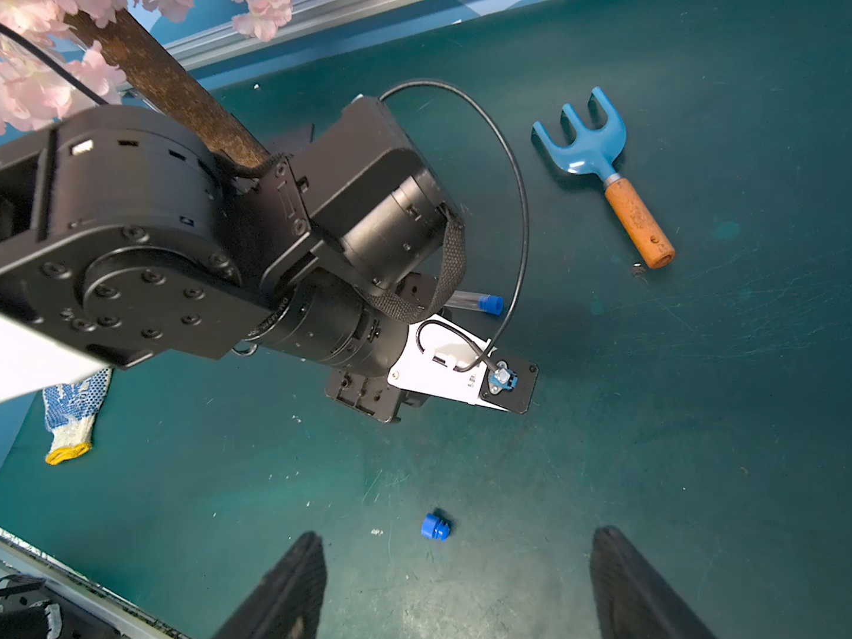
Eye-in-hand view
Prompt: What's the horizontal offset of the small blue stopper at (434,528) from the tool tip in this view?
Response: Left 0.014 m.

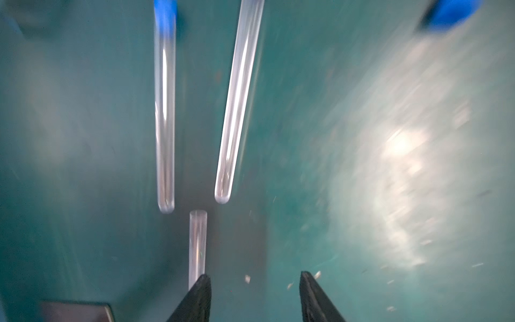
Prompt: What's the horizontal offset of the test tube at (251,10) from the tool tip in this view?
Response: Left 0.002 m.

